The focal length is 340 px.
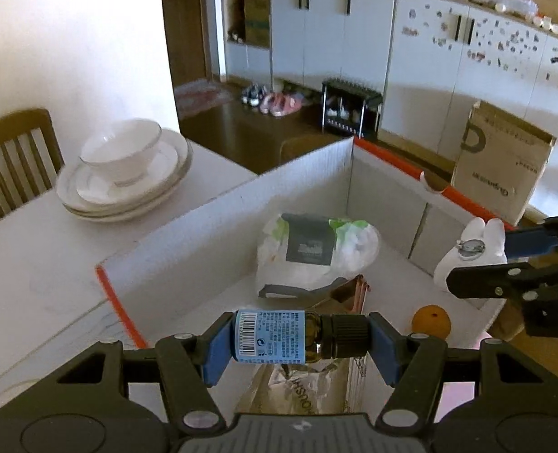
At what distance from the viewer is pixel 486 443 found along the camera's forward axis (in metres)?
0.044

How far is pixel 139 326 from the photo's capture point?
11.03 inches

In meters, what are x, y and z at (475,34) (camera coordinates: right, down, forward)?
(0.935, -0.952, 1.257)

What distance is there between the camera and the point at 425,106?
5.548 feet

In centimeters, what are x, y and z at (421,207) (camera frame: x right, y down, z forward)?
(13.9, -1.9, 31.3)

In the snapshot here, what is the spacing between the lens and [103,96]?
102.5 cm

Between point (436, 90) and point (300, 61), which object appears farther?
point (300, 61)

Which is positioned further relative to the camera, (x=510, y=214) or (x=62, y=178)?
(x=510, y=214)

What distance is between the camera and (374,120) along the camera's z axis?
6.508 ft

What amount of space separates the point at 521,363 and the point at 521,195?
1.694 meters

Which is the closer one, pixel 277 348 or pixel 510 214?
pixel 277 348

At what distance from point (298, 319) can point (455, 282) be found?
10.3 centimetres

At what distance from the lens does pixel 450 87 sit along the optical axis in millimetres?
1515

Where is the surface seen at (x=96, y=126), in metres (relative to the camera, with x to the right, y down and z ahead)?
(-0.663, -0.362, 1.067)

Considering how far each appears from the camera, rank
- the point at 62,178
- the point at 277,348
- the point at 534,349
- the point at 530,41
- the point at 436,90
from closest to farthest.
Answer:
the point at 277,348
the point at 62,178
the point at 534,349
the point at 530,41
the point at 436,90

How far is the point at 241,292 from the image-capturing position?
33.4cm

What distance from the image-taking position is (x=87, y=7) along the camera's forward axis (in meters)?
0.798

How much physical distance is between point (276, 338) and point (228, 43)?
307.1 cm

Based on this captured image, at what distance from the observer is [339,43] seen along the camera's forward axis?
1.897 m

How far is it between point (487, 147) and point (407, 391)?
1668mm

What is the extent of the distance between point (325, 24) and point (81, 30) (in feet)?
5.087

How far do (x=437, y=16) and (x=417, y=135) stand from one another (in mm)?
723

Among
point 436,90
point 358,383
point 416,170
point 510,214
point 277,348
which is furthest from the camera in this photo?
point 436,90
